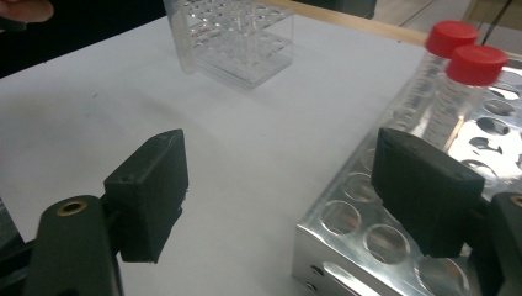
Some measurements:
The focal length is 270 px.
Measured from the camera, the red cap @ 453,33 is 13 cm away.
